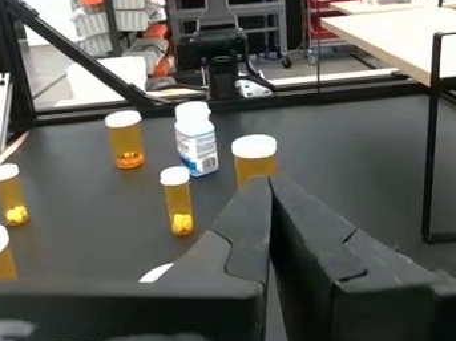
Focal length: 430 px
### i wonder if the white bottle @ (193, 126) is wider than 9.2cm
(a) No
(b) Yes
a

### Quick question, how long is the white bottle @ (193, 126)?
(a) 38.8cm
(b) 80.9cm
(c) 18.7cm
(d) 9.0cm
d

